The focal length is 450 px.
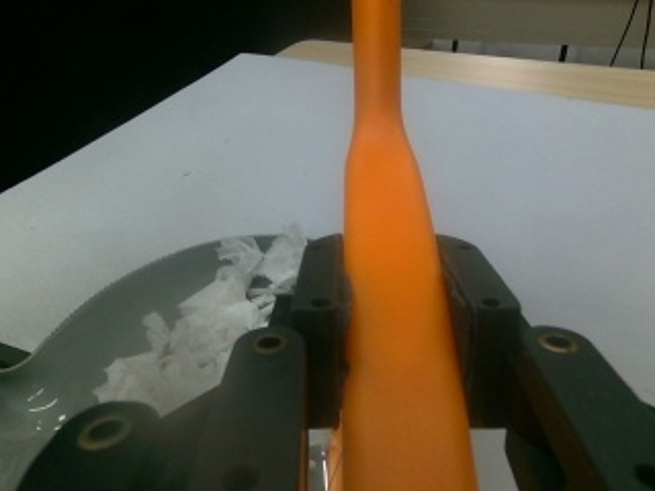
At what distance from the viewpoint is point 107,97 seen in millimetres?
771

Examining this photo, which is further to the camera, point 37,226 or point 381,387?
point 37,226

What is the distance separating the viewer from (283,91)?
1.474 ft

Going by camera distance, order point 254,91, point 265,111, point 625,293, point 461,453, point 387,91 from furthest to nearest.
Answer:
point 254,91 > point 265,111 > point 625,293 > point 387,91 > point 461,453

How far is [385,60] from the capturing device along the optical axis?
163mm

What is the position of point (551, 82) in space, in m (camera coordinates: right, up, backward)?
(0.201, 0.146, -0.386)

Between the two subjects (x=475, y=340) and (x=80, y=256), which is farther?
(x=80, y=256)

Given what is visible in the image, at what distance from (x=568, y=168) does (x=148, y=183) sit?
0.316 m

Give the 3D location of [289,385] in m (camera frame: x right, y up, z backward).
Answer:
(-0.005, -0.020, -0.062)

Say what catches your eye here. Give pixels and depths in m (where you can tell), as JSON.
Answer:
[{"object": "handle", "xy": [389, 226], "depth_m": 0.116}, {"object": "pan", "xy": [111, 307]}]

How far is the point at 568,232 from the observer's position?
0.759 ft

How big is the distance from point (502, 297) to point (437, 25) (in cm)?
159.6

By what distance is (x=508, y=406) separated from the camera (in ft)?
0.250

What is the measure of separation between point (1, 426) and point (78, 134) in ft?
2.201

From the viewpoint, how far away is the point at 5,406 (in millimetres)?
204

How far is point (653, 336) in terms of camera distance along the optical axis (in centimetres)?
18.0

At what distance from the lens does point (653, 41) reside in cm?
111.2

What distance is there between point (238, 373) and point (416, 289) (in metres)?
0.043
